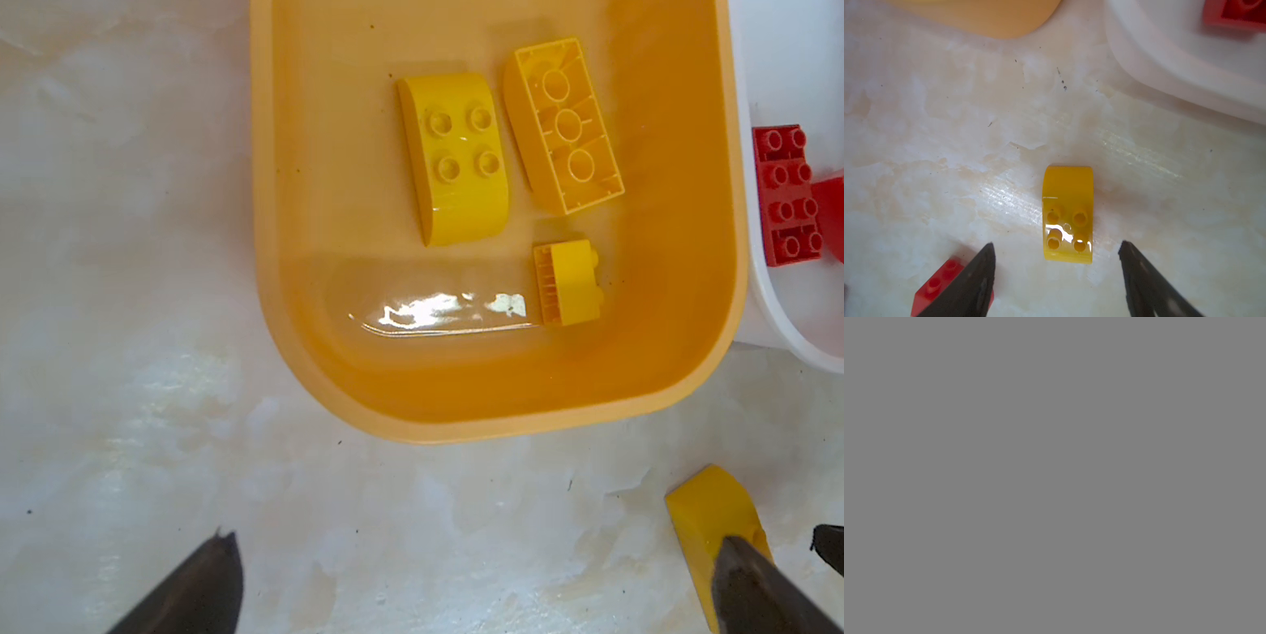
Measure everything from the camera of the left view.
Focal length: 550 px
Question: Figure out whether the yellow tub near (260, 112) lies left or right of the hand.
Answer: left

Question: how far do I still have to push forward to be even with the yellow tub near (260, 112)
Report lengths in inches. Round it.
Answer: roughly 3 in

